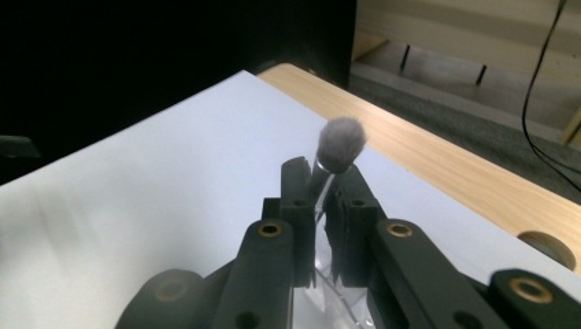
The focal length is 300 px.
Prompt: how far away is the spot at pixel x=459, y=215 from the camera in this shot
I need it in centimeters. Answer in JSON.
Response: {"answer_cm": 31.7}

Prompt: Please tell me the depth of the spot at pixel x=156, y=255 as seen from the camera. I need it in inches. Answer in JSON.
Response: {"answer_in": 13.2}

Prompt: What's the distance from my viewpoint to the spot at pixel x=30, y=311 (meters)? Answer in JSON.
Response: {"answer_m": 0.308}

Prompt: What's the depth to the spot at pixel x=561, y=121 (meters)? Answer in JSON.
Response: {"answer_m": 1.282}

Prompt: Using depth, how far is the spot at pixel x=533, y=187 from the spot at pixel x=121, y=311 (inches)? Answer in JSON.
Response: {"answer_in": 18.9}

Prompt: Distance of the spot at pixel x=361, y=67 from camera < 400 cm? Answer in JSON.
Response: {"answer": true}

